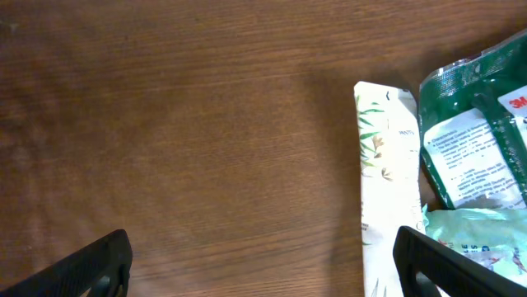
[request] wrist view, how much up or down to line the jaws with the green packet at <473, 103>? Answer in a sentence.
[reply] On the wrist cam picture, the green packet at <473, 103> is away from where the fingers aim, vertically, by 0.008 m up.
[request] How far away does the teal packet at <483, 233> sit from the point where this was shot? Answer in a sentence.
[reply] The z-distance from the camera to the teal packet at <483, 233> is 0.200 m.
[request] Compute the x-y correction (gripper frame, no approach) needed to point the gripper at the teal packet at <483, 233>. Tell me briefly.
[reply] Move 0.167 m to the right and 0.074 m down.
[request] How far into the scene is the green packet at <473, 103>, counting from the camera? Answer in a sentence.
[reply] Measured from the camera, the green packet at <473, 103> is 0.223 m away.
